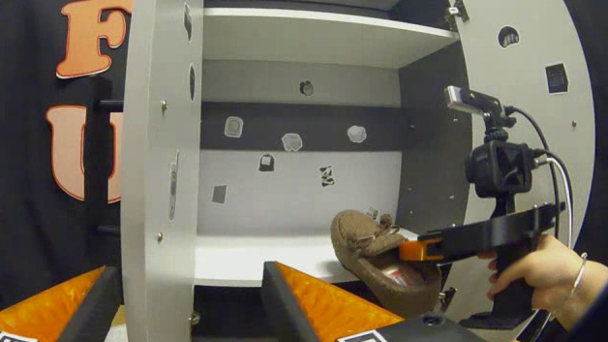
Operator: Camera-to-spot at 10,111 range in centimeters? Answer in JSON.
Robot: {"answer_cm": 63.8}
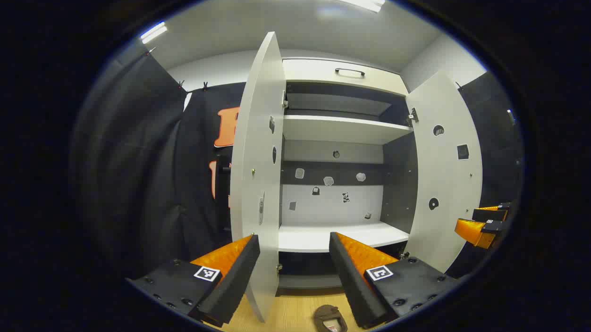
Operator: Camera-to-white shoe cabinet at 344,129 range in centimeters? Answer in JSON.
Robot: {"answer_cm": 52.5}
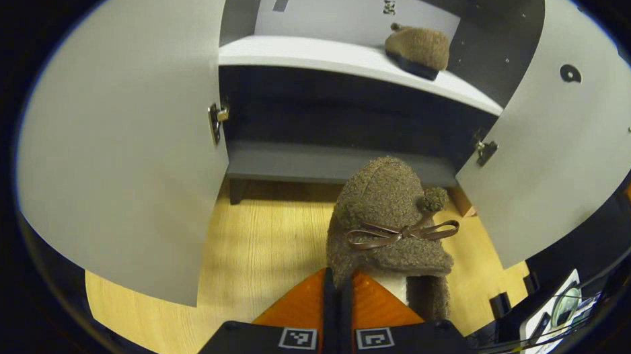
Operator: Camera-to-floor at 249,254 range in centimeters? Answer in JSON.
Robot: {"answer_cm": 46.6}
